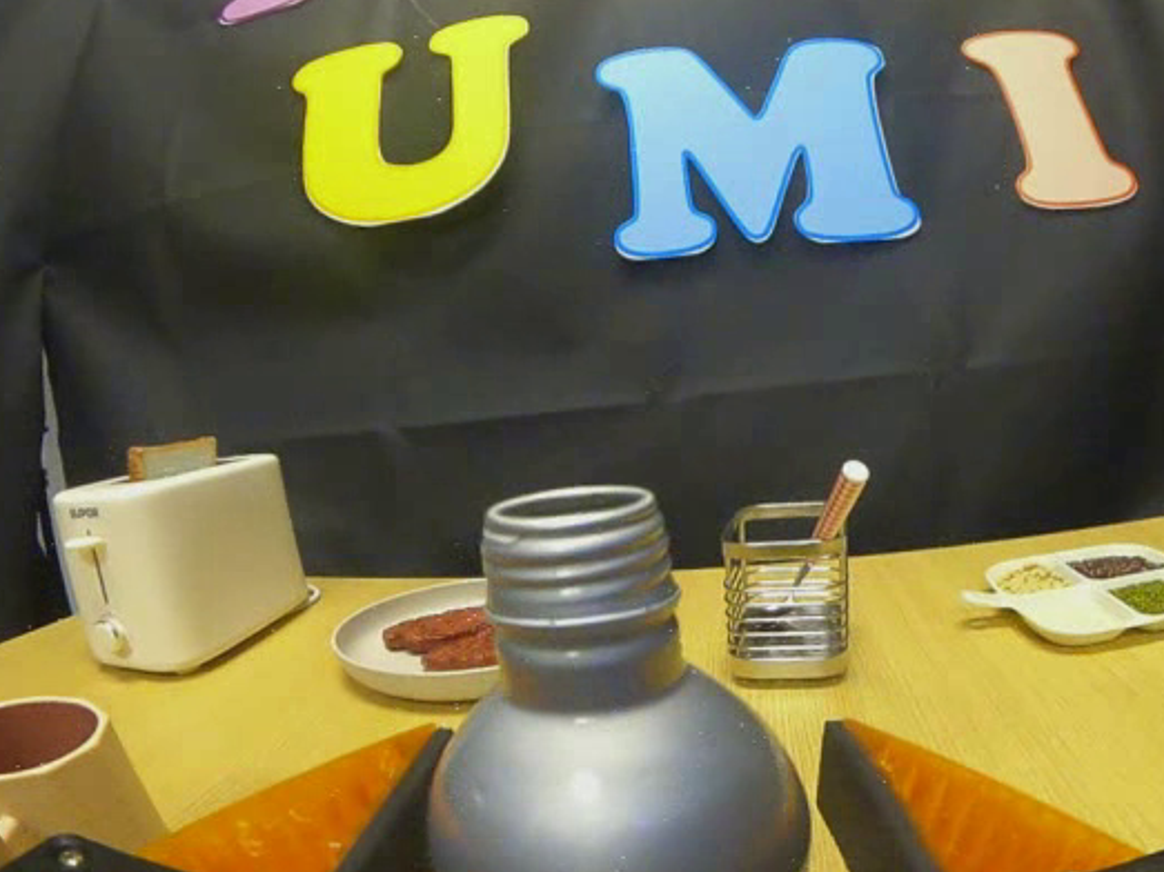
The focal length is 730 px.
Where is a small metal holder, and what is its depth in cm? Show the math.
Pixel: (782, 581)
Opposite edges: (724, 594), (846, 588)
Span in the image = sqrt((846 - 724)^2 + (594 - 588)^2) = 122 px
Physical span ≈ 7.0 cm
Depth = focal length * physical span / span in the image = 730 * 7.0 / 122 = 41.9 cm
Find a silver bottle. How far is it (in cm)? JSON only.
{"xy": [615, 788], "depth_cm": 9.8}
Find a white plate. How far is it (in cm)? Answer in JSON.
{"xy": [377, 666], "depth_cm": 41.6}
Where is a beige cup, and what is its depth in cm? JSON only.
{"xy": [41, 737], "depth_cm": 17.9}
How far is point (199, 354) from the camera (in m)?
0.809
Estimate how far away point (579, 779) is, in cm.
9.9
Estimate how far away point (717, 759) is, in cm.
10.5
